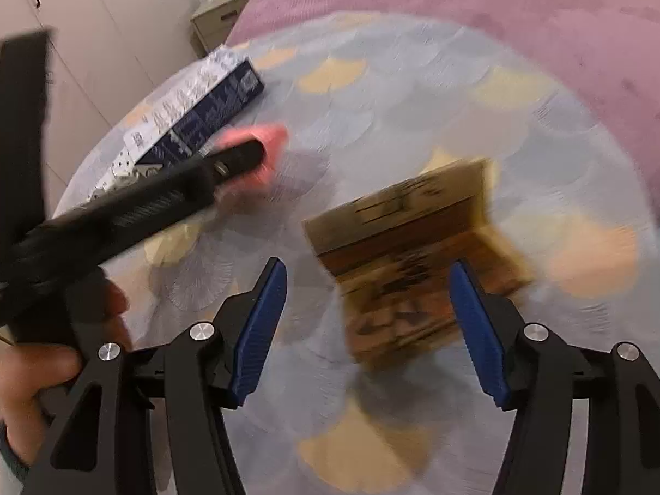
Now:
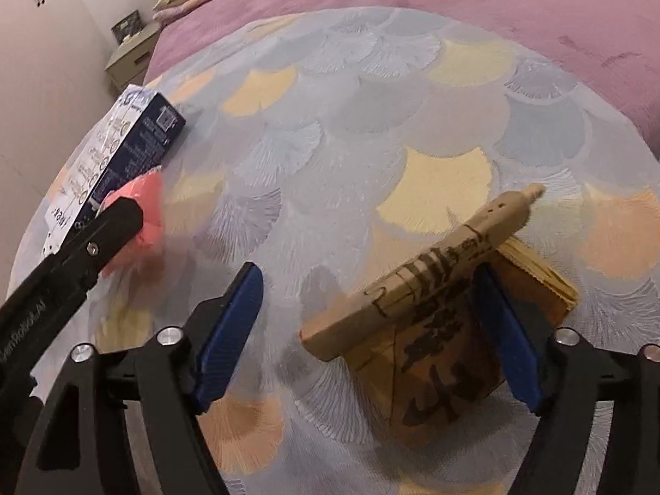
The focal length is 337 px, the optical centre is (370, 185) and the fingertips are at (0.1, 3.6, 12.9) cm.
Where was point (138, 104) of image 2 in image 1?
[227, 64]
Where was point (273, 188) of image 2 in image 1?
[325, 154]
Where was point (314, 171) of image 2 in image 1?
[360, 149]
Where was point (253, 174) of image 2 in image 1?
[311, 140]
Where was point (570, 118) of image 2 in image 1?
[579, 152]
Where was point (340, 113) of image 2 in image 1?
[392, 107]
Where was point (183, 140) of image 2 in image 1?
[259, 101]
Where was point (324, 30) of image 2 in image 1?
[396, 33]
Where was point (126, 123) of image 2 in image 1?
[214, 77]
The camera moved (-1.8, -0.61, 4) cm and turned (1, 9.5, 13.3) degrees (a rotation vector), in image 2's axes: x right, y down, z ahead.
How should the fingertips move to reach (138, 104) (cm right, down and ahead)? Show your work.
Match in image 1: (227, 64)
Lens distortion: too large to triangulate
Depth by eye ~ 18.8 cm
Right of the camera ~ -16.1 cm
Down from the camera ~ -5.6 cm
From the fingertips = (right, down, depth) - fingertips = (-16.1, -5.6, 18.8) - (0.1, 3.6, 12.9) = (-16.2, -9.2, 5.9) cm
Between the fingers? no
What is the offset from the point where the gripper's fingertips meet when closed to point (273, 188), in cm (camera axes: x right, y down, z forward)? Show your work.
Match in image 1: (325, 154)
Lens distortion: too large to triangulate
Depth by eye ~ 17.1 cm
Right of the camera ~ -5.1 cm
Down from the camera ~ 0.2 cm
From the fingertips = (right, down, depth) - fingertips = (-5.1, 0.2, 17.1) - (0.1, 3.6, 12.9) = (-5.2, -3.4, 4.2) cm
Between the fingers? no
